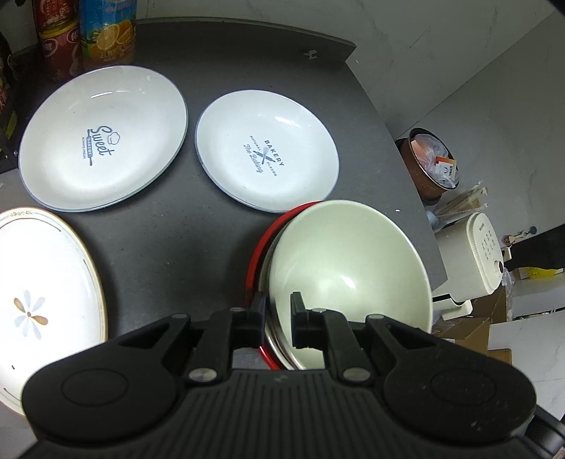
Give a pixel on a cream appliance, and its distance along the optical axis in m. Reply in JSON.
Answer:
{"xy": [484, 261], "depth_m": 0.462}

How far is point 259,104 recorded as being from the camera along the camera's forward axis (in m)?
0.303

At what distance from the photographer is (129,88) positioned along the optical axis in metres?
0.243

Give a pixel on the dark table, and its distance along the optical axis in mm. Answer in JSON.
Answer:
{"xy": [219, 240], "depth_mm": 259}

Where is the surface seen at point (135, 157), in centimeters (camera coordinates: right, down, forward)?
(-15.4, -8.5, 24.2)

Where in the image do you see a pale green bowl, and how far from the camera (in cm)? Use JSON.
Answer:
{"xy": [346, 268], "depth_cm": 23.2}

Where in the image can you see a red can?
(58, 38)

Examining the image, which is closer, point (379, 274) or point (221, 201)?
point (379, 274)

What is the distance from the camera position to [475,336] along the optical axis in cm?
67.0

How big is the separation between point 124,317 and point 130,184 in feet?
0.417

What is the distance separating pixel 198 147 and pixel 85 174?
12.8 cm

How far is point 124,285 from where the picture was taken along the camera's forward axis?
8.31 inches

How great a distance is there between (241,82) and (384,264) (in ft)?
1.025

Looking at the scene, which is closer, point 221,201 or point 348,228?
point 348,228

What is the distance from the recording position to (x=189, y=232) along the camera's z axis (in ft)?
0.819

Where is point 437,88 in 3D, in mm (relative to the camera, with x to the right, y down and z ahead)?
(518, -490, 653)

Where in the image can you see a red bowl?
(254, 261)

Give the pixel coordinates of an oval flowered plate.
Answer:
(38, 282)

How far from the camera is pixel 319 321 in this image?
0.105 metres

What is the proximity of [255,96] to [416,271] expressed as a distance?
0.271 metres

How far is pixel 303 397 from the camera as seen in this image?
0.170 feet

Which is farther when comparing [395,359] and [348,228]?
[348,228]

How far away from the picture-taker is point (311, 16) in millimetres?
348
